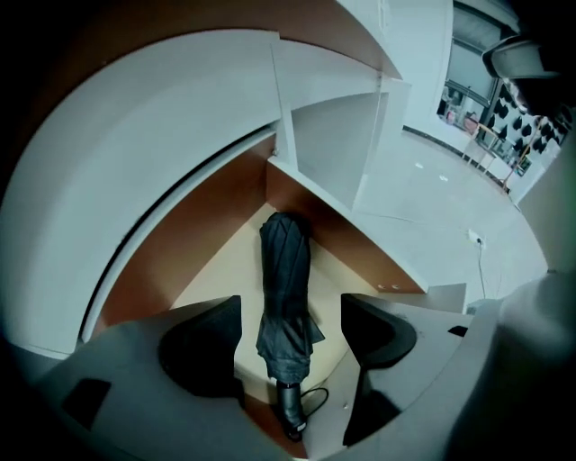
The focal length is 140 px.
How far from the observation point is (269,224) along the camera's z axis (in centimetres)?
17.0

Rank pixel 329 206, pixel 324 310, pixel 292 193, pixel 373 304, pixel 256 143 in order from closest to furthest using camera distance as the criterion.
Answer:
1. pixel 373 304
2. pixel 256 143
3. pixel 329 206
4. pixel 292 193
5. pixel 324 310

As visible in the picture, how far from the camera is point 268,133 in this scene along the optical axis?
0.114 metres

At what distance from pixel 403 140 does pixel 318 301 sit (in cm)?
212.9

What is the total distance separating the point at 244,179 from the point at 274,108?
74 mm

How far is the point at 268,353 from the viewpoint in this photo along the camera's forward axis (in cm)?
12.2

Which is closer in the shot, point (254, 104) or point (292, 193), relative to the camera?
point (254, 104)

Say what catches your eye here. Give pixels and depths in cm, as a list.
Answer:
- open drawer (202, 225): 12.2 cm
- folded black umbrella (286, 296): 14.3 cm

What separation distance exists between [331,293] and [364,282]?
6.9 cm

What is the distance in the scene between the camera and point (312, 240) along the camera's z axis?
0.219m

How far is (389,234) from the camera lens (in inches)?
29.71

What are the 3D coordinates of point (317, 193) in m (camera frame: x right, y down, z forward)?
(0.028, -0.038, 0.140)

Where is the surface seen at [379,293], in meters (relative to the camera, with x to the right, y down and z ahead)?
(0.165, 0.121, 0.214)

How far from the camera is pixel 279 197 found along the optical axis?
18.7 centimetres

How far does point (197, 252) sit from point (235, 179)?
0.320 ft

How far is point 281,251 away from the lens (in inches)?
6.18

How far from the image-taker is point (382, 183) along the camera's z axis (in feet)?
3.047

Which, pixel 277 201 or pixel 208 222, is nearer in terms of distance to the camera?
pixel 208 222
